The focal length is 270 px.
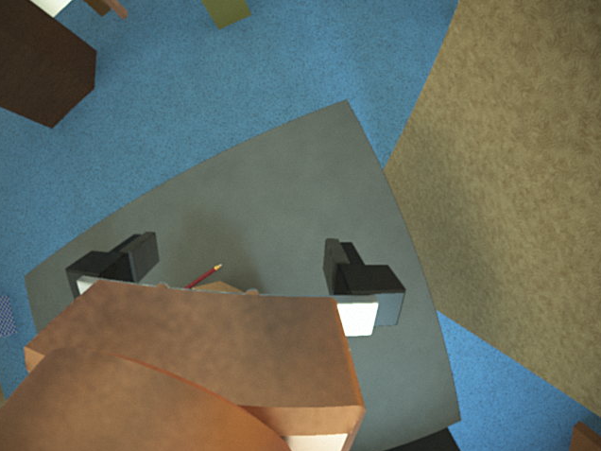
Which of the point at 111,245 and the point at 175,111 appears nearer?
the point at 111,245

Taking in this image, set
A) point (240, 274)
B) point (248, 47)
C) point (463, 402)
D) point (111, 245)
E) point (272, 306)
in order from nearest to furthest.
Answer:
point (272, 306), point (240, 274), point (111, 245), point (463, 402), point (248, 47)

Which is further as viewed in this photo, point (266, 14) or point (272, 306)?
point (266, 14)

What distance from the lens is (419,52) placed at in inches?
45.97

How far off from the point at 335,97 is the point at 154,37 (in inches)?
57.05

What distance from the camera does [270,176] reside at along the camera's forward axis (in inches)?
17.32

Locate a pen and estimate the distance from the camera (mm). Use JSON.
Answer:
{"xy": [202, 277], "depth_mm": 435}

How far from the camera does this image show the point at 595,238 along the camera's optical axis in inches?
7.38

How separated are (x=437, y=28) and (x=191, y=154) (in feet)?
5.139

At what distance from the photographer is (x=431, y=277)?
0.972 m

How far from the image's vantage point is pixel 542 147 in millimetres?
243

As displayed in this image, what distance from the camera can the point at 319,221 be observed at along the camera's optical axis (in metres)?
0.422

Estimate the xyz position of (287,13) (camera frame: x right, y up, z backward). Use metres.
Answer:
(-0.062, 1.269, -1.301)

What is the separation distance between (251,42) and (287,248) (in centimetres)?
142.6

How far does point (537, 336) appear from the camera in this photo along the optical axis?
0.345 m

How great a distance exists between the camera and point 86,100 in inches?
59.32

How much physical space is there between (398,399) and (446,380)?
8.8cm

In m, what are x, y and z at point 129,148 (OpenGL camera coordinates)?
(-1.013, 0.459, -1.369)
